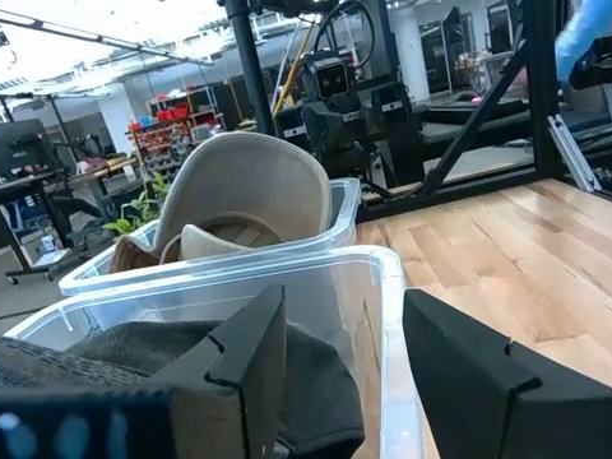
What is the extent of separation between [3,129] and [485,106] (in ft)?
12.546

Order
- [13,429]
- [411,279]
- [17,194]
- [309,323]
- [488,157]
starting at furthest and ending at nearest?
[17,194] → [488,157] → [411,279] → [309,323] → [13,429]

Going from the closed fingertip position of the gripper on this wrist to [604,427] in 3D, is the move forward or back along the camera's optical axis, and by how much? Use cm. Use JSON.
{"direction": "back", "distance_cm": 6.6}

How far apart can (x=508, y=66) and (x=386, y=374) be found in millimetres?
643

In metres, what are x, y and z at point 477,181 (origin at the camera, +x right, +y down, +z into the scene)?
(0.296, -0.082, 0.707)

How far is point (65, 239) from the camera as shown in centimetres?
376.0

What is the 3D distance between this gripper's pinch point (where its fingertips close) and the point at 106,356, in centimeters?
11.3

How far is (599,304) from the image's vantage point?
1.181ft

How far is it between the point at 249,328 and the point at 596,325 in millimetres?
367

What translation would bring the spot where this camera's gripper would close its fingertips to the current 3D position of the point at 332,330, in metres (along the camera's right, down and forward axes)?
(0.007, 0.052, 0.183)

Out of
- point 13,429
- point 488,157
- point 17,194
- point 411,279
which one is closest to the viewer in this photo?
point 13,429

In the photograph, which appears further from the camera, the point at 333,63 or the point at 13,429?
the point at 333,63

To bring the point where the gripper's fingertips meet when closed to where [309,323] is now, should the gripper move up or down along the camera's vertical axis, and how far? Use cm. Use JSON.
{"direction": "down", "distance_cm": 4.6}

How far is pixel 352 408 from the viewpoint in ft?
0.609

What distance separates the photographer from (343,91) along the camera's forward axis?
0.600m

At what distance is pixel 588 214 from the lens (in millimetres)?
523

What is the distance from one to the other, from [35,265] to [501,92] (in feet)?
13.081

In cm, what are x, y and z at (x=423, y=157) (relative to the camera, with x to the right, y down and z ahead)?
(27.4, -16.7, 95.7)

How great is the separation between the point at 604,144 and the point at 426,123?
19.42 inches

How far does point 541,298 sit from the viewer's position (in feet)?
1.279

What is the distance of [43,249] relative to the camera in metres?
3.701

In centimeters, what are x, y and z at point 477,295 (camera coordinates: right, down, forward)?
(17.8, 6.8, 42.5)

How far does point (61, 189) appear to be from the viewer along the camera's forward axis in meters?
3.770

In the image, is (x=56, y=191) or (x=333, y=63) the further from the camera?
(x=56, y=191)

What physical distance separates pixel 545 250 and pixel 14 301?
3752 mm

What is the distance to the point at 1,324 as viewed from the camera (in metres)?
2.810

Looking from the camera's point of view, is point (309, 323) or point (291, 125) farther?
point (291, 125)
